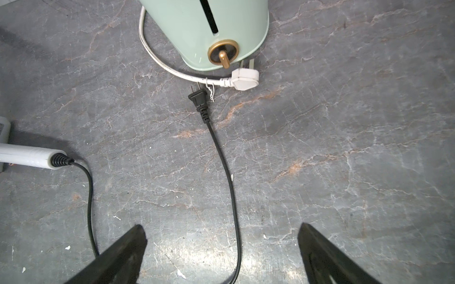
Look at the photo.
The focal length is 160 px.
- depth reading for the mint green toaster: 17.6 cm
